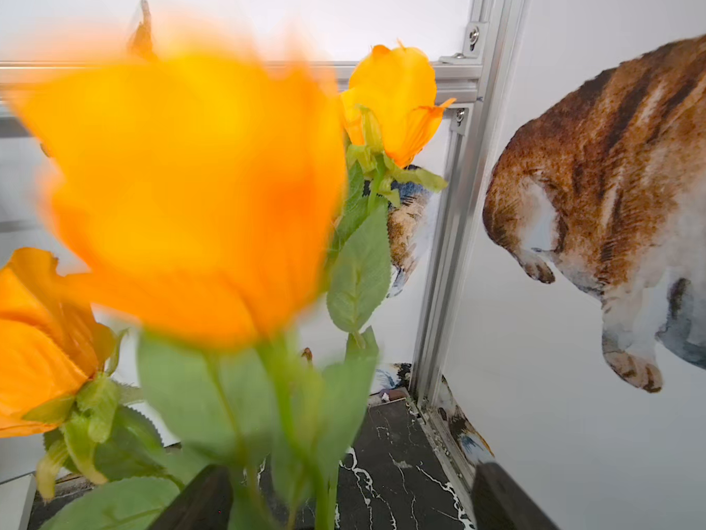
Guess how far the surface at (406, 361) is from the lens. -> 21.9 inches.
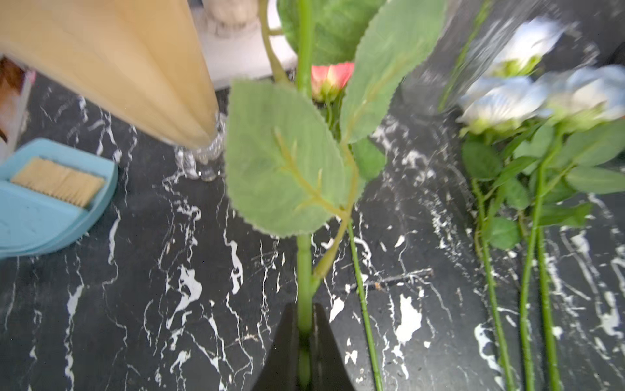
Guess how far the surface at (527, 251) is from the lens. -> 9.3 inches.
